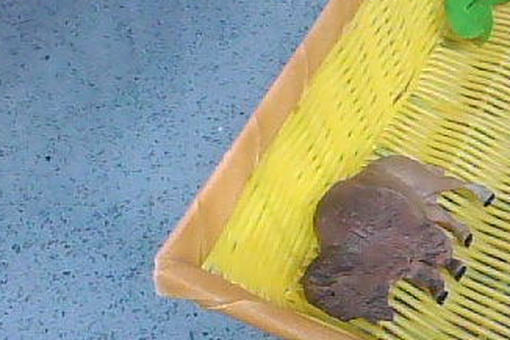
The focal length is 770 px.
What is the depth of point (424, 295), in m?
0.304
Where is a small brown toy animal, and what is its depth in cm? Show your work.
Location: (380, 221)
Edges: (314, 214), (463, 272)
Apparent span = √((463 - 314)² + (272 - 214)²) = 160 px
True span ≈ 6.1 cm
Distance = focal length × true span / apparent span = 770 × 6.1 / 160 = 29.4 cm
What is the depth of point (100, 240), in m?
0.342
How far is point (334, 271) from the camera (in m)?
0.285
